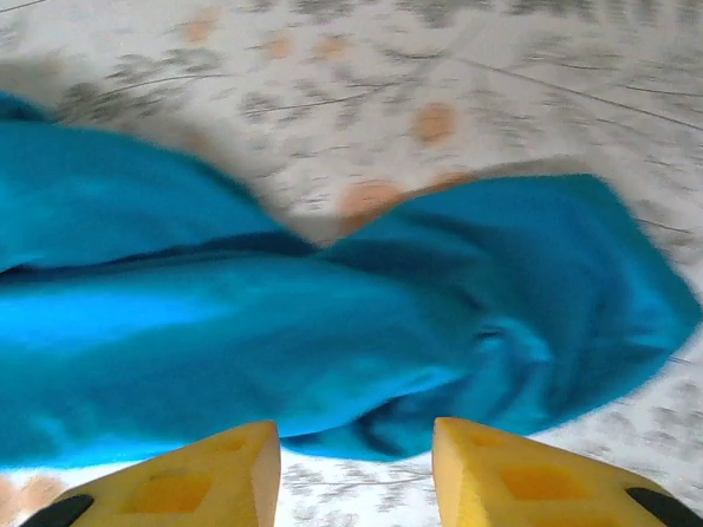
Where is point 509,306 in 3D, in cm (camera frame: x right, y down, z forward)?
(6.7, 1.8, 19.4)

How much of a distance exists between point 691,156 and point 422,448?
18.5cm

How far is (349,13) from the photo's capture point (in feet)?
0.781

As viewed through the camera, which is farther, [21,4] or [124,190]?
[21,4]

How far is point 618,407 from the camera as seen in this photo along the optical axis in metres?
0.224

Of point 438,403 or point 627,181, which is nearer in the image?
point 438,403

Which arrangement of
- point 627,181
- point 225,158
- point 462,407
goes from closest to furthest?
point 462,407
point 627,181
point 225,158

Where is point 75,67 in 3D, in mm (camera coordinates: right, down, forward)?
(-158, -112, 262)

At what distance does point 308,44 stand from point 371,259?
12.0 centimetres

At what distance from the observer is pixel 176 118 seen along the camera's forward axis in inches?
9.99

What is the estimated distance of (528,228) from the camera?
8.37 inches

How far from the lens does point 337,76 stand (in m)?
0.240

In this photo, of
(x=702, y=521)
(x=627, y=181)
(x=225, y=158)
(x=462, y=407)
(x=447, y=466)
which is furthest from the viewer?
(x=225, y=158)

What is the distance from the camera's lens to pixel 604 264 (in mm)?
205

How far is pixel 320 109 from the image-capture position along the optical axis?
0.792 ft

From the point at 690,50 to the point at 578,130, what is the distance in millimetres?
61

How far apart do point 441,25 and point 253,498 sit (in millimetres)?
232

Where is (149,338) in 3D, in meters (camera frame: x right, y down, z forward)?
(-0.096, 0.036, 0.219)

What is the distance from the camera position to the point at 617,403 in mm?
224

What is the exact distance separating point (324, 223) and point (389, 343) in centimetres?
8.3

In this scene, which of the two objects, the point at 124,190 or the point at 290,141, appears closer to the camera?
the point at 124,190

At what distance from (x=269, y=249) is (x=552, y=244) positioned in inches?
5.30

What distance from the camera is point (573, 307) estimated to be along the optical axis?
0.673 feet
